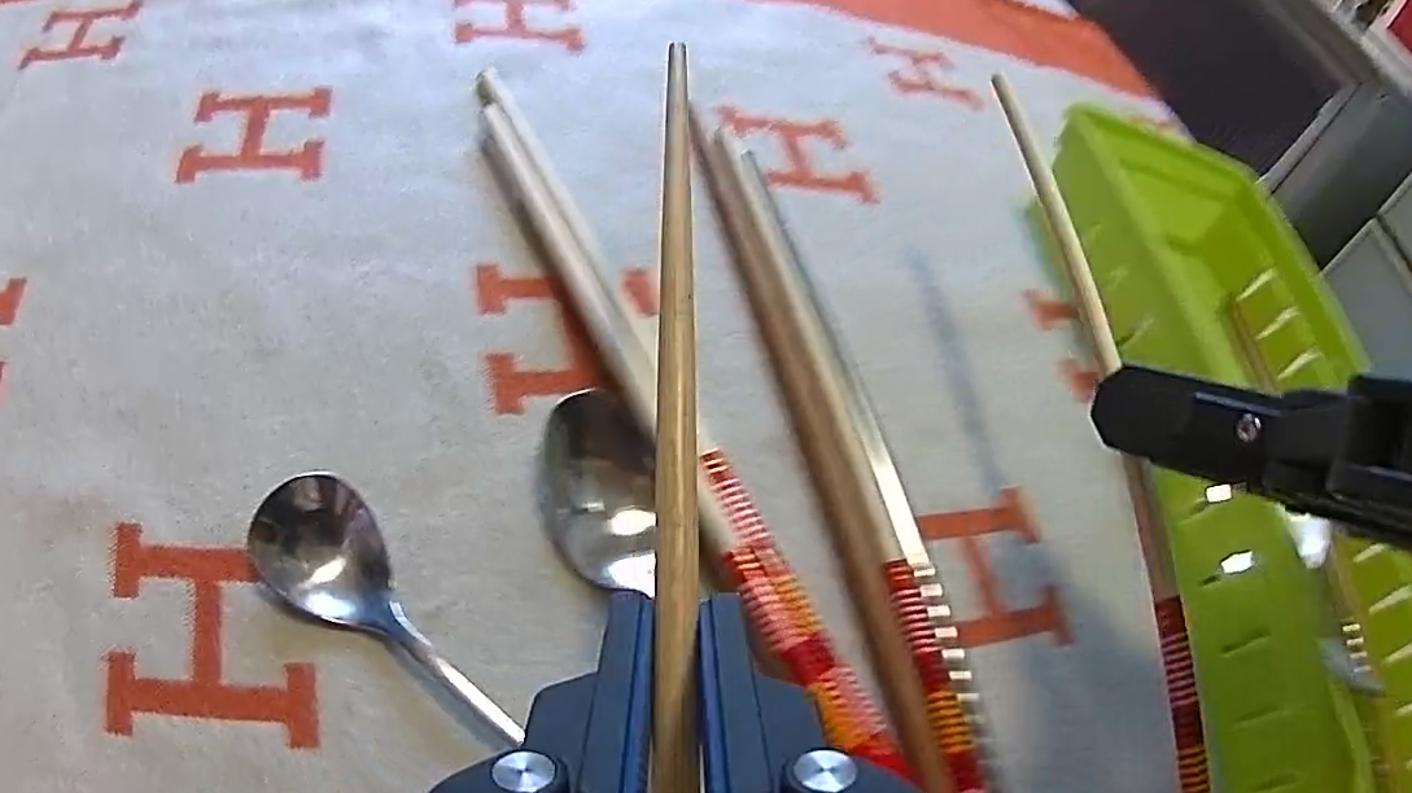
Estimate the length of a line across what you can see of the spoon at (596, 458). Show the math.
Physical size ≈ 4.1 cm
Endpoints: (596, 390), (596, 585)
Apparent size = 585 - 390 = 195 px
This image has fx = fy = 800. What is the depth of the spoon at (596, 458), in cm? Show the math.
Distance from the camera = focal length · physical size / apparent size = 800 · 4.1 / 195 = 16.8 cm
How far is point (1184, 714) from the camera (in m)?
0.167
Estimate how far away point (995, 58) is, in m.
0.351
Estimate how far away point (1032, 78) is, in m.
0.351
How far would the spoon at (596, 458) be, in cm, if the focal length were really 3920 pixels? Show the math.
Distance from the camera = focal length · physical size / apparent size = 3920 · 4.1 / 195 = 82.4 cm
